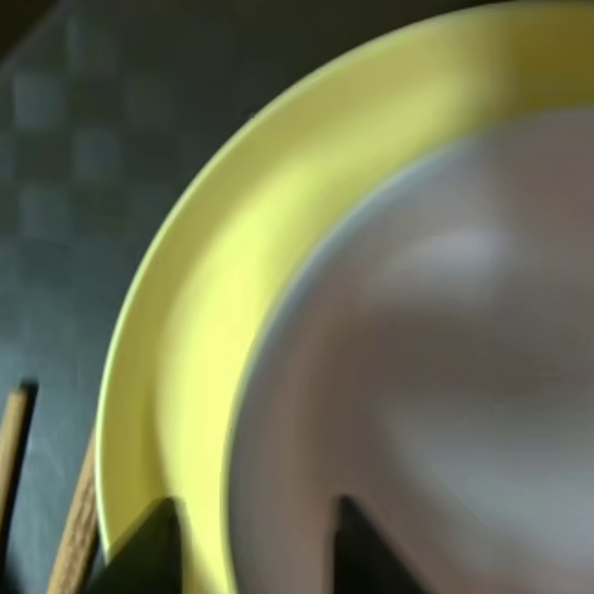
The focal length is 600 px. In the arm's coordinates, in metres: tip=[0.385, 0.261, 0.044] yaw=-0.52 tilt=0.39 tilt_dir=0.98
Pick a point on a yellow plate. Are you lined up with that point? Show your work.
Yellow plate: pixel (495, 63)
Where the gripper would land: (244, 479)
Error right in the image ≈ 0.049 m
Error up in the image ≈ 0.086 m
Image right, in the arm's axes = (cos(yaw), sin(yaw)) = (cos(-0.52), sin(-0.52)) = (0.868, -0.497)
Image up, in the arm's axes = (-sin(yaw), cos(yaw)) = (0.497, 0.868)
Move = error right × image right + error up × image up = 0.049 × (0.868, -0.497) + 0.086 × (0.497, 0.868) = (0.085, 0.050) m
Target = tip + move = (0.385, 0.261) + (0.085, 0.050) = (0.470, 0.311) m
Distance to move = √(0.085² + 0.050²) = 0.099 m
Lined up (within 0.02 m)? 0.099 ≥ 0.02, so no
